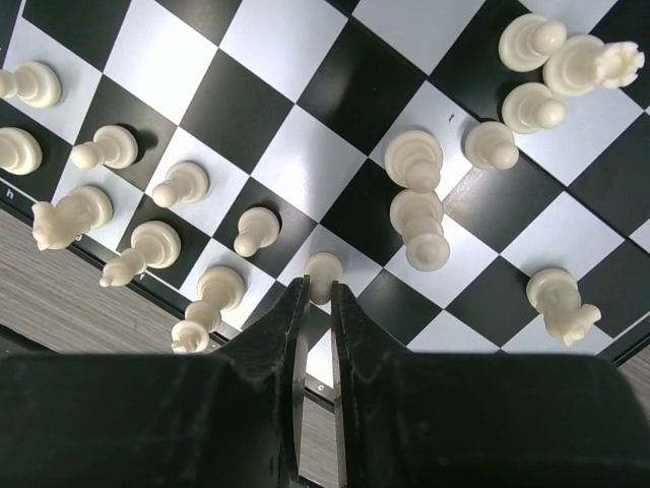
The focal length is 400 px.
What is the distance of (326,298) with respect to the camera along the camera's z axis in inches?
5.71

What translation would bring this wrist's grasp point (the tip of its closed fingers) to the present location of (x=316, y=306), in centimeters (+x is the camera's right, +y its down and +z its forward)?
(-0.2, 0.9, 2.0)

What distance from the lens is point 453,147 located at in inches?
5.42

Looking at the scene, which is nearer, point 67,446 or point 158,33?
point 67,446

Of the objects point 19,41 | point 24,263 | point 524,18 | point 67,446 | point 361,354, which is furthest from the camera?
point 24,263

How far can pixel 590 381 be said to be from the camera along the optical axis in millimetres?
33

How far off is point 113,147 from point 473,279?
14.4 centimetres

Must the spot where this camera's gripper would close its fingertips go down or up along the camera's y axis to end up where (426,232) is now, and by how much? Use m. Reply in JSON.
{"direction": "up", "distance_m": 0.021}

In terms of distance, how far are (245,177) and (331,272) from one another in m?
0.049

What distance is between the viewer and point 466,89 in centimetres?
13.0

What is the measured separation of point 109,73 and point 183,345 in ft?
0.325

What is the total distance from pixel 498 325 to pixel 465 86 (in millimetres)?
95

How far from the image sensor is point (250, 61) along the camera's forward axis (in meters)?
0.134

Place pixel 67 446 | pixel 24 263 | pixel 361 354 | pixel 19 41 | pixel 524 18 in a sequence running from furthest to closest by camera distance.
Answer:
1. pixel 24 263
2. pixel 19 41
3. pixel 524 18
4. pixel 361 354
5. pixel 67 446

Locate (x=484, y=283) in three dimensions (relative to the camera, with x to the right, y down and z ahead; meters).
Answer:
(0.063, 0.016, 0.157)

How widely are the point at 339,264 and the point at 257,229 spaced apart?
1.39 inches

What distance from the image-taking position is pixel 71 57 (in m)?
0.140

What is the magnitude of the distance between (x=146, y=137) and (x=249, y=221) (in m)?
0.050

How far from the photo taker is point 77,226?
0.478 feet

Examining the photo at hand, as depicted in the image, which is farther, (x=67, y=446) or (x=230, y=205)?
(x=230, y=205)

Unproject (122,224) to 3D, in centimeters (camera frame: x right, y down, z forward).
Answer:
(-8.4, -0.8, 16.3)

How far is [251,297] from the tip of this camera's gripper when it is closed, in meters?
0.037

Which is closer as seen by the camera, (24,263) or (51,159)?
(51,159)

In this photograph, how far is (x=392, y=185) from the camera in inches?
5.71

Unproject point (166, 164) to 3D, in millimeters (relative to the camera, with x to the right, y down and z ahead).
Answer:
(-61, -30, 151)

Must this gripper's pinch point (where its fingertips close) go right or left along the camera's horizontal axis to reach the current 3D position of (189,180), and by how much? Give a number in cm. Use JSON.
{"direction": "left", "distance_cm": 4.7}

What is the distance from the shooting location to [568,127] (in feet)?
0.430
